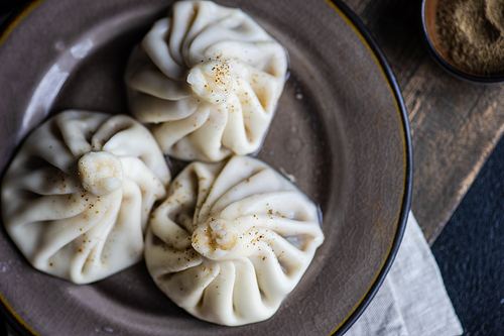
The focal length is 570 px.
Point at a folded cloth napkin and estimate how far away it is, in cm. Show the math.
Location: (410, 296)
Edge pixels: (398, 335), (415, 219)
Size in pixels = sqrt((415 - 398)^2 + (335 - 219)^2) = 117 px
Real size: about 6.4 cm
Distance from the camera = focal length * real size / size in pixels = 570 * 6.4 / 117 = 31.2 cm
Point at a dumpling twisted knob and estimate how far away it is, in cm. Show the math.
Location: (216, 238)
Edge pixels: (192, 240), (239, 237)
Size in pixels = sqrt((239 - 192)^2 + (240 - 237)^2) = 47 px
Real size: about 2.0 cm
Distance from the camera = focal length * real size / size in pixels = 570 * 2.0 / 47 = 24.3 cm
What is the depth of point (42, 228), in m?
0.268
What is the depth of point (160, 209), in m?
0.276
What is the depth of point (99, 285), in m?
0.284
